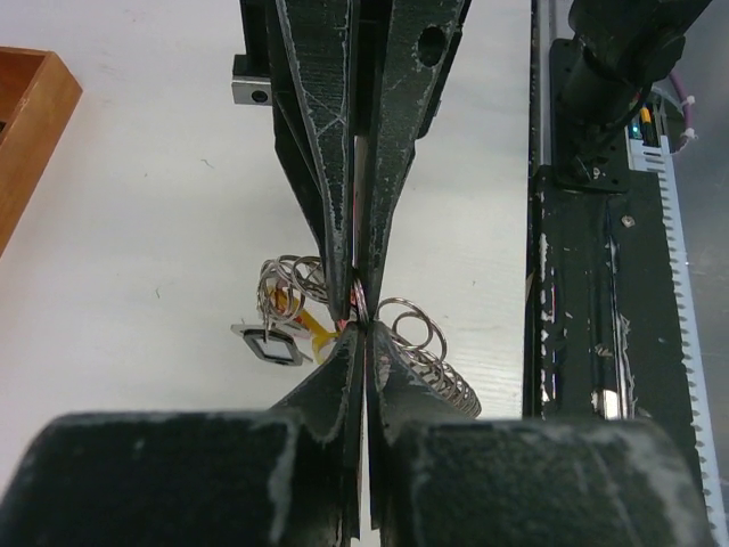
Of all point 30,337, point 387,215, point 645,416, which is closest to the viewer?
point 387,215

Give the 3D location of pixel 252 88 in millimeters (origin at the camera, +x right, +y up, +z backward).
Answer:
(-43, 66, -158)

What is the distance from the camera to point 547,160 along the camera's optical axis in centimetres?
43.0

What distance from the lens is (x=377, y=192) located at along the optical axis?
124 mm

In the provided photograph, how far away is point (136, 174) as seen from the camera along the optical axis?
417 mm

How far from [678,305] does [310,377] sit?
15.08 inches

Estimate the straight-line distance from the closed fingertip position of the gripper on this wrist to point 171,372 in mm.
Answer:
252

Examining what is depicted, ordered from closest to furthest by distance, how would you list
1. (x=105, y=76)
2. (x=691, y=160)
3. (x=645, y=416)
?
(x=645, y=416)
(x=691, y=160)
(x=105, y=76)

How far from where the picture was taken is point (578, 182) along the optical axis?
40.9 cm

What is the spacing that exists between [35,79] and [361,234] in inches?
17.19

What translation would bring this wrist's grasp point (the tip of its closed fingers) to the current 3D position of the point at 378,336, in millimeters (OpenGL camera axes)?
(4, 1, 24)

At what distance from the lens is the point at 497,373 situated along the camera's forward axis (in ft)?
1.14

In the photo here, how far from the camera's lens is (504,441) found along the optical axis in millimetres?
32

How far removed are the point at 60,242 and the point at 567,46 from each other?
21.53 inches

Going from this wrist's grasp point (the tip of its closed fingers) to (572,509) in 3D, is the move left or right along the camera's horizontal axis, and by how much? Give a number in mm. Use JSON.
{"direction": "right", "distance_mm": 16}

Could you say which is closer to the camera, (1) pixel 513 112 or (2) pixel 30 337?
(2) pixel 30 337

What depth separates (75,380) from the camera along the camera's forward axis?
0.34 metres

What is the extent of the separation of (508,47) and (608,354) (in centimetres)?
35.5

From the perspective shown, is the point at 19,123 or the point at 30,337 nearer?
the point at 30,337

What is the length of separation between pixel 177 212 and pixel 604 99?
40.1 cm

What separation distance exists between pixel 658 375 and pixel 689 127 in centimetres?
27.5

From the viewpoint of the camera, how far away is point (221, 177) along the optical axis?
417 millimetres

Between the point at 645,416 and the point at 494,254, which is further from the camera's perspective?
the point at 494,254

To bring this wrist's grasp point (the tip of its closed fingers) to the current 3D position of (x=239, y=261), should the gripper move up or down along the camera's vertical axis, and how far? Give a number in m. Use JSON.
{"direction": "up", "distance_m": 0.029}

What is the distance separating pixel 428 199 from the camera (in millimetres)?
412

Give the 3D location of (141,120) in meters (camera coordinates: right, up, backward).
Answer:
(-0.232, 0.154, -0.444)

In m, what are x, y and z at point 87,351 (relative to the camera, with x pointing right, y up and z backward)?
(-0.224, -0.062, -0.347)
